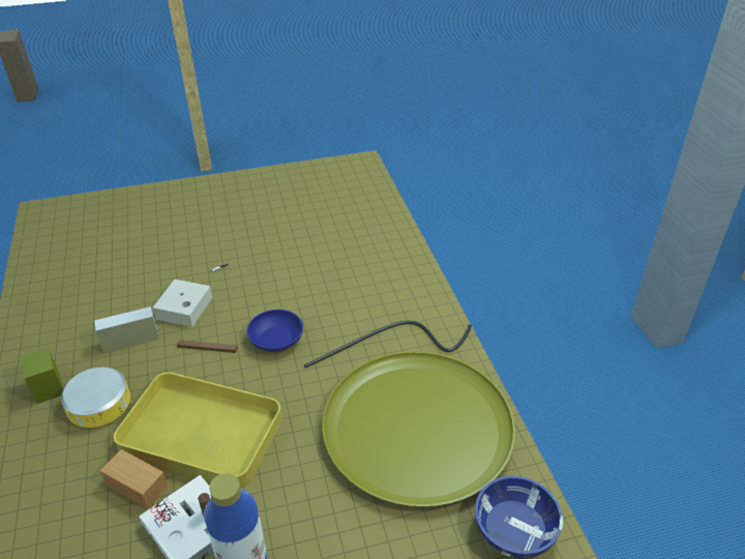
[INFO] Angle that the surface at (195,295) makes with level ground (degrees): 1°
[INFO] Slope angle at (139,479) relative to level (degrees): 0°
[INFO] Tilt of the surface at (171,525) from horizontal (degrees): 1°
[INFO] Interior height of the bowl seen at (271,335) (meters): 0.019 m
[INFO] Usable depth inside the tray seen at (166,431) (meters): 0.024 m
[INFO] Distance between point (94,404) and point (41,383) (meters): 0.092 m
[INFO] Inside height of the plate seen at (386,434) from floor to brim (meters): 0.013 m
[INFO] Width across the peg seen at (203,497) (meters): 0.013 m
